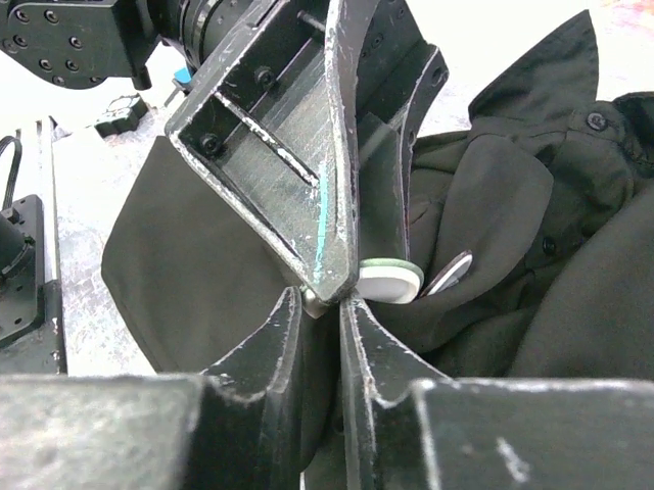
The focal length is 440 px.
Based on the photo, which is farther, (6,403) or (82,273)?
(82,273)

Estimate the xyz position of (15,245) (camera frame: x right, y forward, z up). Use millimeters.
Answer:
(-276, 390, 0)

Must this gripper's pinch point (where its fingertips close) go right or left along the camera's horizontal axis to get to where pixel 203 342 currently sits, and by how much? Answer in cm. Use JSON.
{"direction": "left", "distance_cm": 8.4}

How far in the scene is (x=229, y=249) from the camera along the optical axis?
0.359 metres

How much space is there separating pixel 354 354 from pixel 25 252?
41.1cm

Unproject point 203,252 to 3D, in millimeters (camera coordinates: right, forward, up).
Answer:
(-101, 361, -6)

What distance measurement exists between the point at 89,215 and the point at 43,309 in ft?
0.384

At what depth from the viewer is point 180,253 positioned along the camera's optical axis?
365 millimetres

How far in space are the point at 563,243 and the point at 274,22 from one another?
21.0cm

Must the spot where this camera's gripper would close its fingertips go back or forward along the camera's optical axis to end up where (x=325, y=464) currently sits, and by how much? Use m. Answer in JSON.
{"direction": "forward", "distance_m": 0.077}

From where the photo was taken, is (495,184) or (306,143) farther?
(495,184)

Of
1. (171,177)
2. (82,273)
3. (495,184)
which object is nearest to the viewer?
(495,184)

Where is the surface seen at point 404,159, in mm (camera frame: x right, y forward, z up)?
(33, 189, 36)

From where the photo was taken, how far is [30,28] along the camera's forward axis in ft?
0.680

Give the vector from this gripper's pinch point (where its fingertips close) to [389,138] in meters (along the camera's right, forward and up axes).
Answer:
(0.028, 0.038, 0.063)

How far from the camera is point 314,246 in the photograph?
0.441 feet

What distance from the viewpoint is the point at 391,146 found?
186 millimetres

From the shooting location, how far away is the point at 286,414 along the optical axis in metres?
0.073

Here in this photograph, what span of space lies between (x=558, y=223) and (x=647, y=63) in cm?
26.6

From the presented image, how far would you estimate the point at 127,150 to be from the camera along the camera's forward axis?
51.5cm

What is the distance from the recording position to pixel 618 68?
41.7cm

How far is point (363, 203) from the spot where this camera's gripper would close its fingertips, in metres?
0.051

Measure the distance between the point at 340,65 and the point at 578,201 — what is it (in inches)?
8.05

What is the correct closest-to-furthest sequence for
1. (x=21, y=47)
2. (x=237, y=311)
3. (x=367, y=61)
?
(x=367, y=61), (x=21, y=47), (x=237, y=311)

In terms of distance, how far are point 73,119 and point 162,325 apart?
0.435 metres

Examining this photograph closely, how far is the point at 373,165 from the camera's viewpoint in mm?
186

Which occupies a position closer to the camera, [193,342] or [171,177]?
[193,342]
